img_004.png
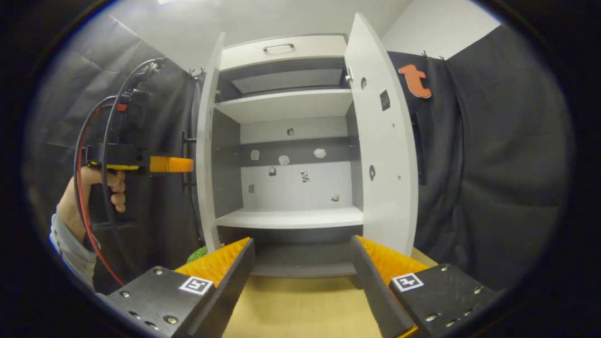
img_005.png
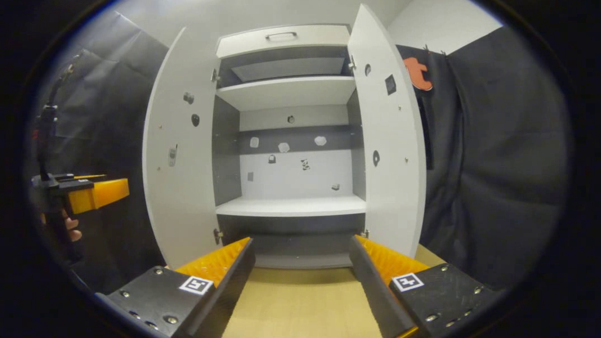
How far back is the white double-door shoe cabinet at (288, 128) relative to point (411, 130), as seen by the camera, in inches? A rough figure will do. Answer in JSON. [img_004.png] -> {"estimate_in": 25}
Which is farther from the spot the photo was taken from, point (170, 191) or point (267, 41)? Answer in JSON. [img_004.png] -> {"estimate": "point (170, 191)"}
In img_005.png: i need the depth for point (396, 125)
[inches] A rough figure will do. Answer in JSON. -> {"estimate_in": 12}
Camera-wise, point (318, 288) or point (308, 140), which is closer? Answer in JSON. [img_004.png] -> {"estimate": "point (318, 288)"}
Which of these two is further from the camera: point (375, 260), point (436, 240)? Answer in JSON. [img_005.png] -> {"estimate": "point (436, 240)"}
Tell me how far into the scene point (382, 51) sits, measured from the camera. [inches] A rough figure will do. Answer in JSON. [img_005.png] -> {"estimate_in": 11}
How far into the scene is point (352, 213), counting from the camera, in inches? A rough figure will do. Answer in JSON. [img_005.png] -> {"estimate_in": 21}
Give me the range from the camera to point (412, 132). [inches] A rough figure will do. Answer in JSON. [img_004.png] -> {"estimate_in": 10}
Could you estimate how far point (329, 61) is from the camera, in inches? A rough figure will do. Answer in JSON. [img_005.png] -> {"estimate_in": 26}
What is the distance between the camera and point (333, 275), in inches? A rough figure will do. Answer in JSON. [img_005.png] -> {"estimate_in": 24}
